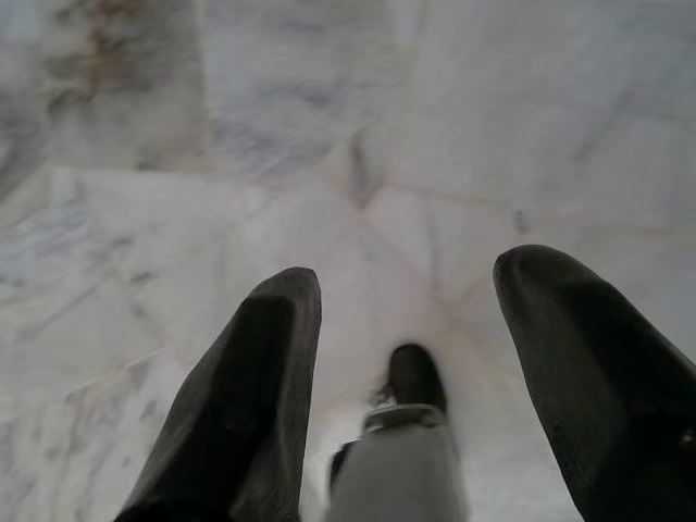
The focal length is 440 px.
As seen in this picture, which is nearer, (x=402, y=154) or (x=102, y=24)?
(x=402, y=154)

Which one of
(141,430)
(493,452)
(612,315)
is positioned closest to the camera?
(612,315)

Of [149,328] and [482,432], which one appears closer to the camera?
[482,432]

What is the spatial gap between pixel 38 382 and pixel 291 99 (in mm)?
678

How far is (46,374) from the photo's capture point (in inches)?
31.12

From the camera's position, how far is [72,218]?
0.816 metres

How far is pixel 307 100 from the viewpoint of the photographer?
69.7 cm

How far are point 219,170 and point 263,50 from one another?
217mm

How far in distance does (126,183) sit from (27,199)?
0.709 ft

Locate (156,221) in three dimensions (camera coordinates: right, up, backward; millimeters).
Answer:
(-332, 63, -768)

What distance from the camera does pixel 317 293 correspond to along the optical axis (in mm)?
97

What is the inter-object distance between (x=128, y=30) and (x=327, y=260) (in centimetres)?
59.9

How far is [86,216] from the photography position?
0.810m

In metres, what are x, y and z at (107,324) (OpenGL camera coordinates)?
(-0.417, -0.118, -0.766)

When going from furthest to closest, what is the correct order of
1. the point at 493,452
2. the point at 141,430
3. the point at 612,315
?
1. the point at 141,430
2. the point at 493,452
3. the point at 612,315

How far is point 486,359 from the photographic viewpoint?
2.023ft

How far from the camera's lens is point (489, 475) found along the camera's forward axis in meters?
0.609

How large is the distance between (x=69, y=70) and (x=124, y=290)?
451mm

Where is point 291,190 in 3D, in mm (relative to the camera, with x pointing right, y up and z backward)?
(-84, 104, -691)

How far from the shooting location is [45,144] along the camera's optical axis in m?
0.842

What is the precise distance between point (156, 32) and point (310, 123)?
0.387 meters

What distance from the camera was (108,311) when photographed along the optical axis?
768 millimetres
